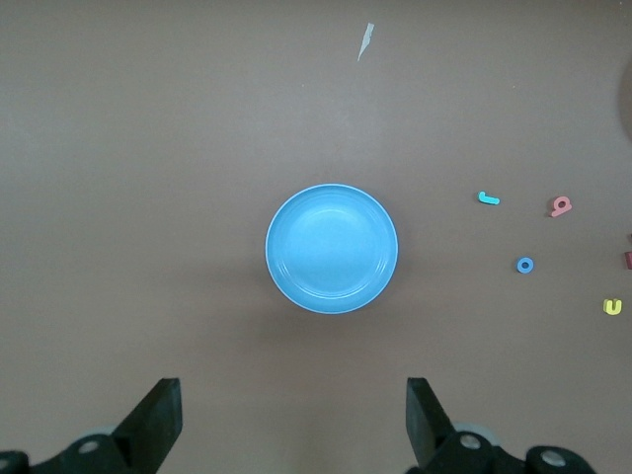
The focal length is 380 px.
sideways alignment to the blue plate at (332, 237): Right: 1.2 in
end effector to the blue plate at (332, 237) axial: 16.8 in
